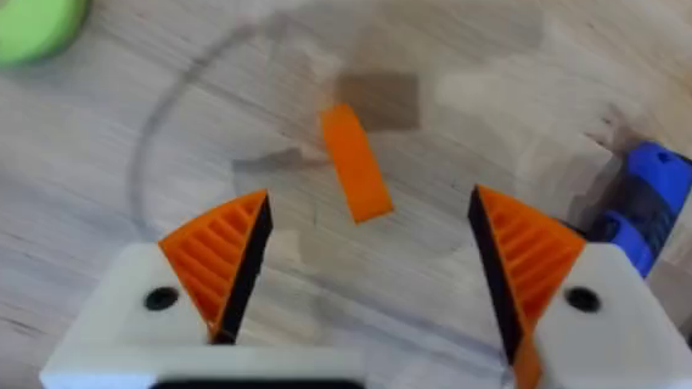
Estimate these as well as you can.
How distant is the spot at <242, 65> from the spot at <288, 33>? Round it. Reply in plain English. Answer: The actual distance between the spot at <288, 33> and the spot at <242, 65> is close to 3 centimetres.
Estimate the camera's range to the spot at <310, 181>. Round it. Reply in plain English. Answer: The camera sees the spot at <310, 181> at a depth of 29 centimetres.
Distance of the spot at <688, 330> relative to the spot at <310, 181>? Round it. Reply in plain English. Answer: The 3D distance between the spot at <310, 181> and the spot at <688, 330> comes to 35 centimetres.
Which of the two, the spot at <39, 105> or the spot at <688, 330>, is further from the camera? Reply in plain English. Answer: From the camera's viewpoint, the farther of the spot at <39, 105> and the spot at <688, 330> is the spot at <688, 330>.
